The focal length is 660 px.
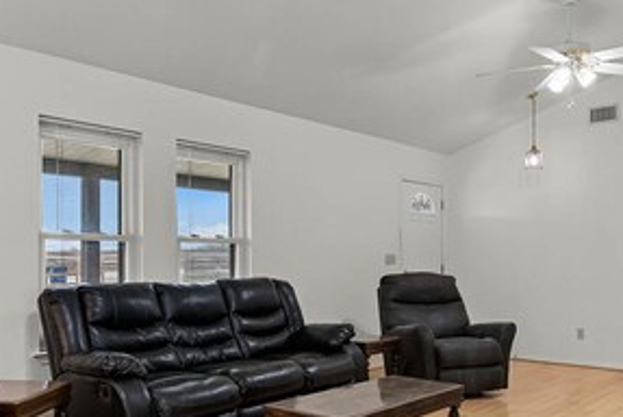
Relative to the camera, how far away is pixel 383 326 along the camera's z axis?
19.0ft

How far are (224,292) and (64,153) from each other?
1468mm

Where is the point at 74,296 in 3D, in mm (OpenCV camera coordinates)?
(-1436, 537, 3867)

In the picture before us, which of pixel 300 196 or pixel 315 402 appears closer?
pixel 315 402

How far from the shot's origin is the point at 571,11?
5016mm

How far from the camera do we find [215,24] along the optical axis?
4.44 m

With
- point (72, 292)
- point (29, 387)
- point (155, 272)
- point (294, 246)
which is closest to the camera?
point (29, 387)

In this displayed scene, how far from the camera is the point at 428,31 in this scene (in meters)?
5.11

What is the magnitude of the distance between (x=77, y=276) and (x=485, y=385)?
3.28 metres

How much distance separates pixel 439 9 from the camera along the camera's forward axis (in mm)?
4801

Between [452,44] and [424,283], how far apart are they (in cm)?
207

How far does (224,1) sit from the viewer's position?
166 inches

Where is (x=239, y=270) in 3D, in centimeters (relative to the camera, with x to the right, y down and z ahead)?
(-62, 54, 556)

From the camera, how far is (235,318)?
184 inches

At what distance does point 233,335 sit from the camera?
180 inches

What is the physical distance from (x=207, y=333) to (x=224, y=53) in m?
2.00

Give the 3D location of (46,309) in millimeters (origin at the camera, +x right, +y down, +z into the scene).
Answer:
(-1570, 601, 3764)

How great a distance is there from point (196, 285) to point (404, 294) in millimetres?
2146

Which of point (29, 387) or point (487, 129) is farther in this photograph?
point (487, 129)

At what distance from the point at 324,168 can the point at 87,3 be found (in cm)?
293

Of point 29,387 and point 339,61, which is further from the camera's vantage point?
point 339,61

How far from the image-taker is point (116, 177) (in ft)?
15.7

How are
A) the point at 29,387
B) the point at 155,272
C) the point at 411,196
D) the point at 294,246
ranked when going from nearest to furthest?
the point at 29,387 → the point at 155,272 → the point at 294,246 → the point at 411,196
